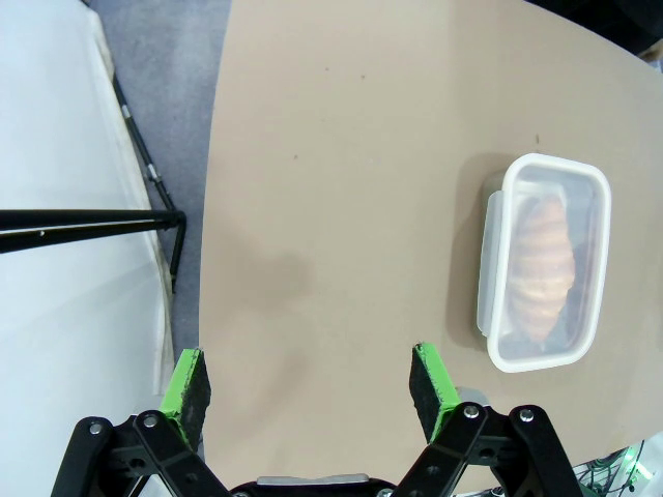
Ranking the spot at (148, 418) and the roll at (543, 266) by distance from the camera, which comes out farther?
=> That's the roll at (543, 266).
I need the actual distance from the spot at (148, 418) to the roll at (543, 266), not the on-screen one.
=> ~15.0 inches
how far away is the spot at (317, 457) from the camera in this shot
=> 14.1 inches or so.
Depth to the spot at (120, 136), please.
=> Roughly 41.1 inches.
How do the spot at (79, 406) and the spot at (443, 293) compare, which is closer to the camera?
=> The spot at (443, 293), it seems.
